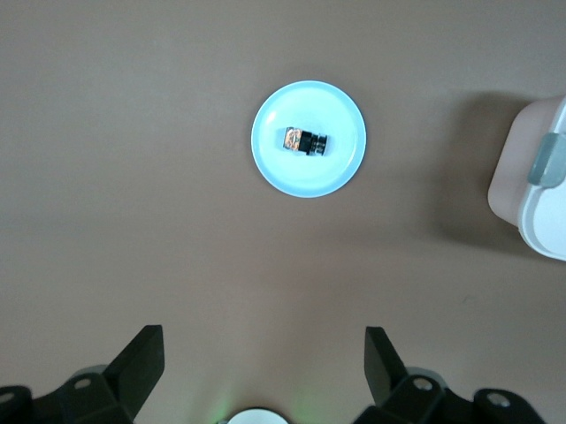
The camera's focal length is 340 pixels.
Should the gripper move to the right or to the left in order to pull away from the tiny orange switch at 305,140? left
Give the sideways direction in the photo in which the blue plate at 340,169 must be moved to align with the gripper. left
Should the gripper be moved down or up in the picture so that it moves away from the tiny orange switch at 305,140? down
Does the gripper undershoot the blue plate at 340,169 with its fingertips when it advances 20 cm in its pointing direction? yes
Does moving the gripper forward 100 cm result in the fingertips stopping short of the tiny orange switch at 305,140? no
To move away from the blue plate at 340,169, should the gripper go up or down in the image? down
